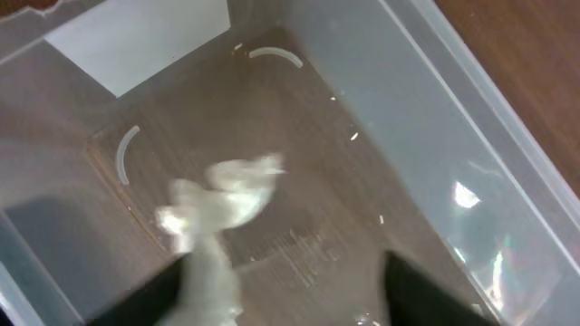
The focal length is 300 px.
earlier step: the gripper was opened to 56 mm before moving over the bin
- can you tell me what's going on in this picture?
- it's a view down into a see-through plastic bin on a brown surface, with a blurry whitish thing and dark blurry shapes close to the camera.
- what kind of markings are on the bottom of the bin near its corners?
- there are short, pale curved marks on it.
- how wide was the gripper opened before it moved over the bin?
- it was opened to 56 mm.
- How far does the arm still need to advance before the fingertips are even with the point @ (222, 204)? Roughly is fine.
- 0.10 m
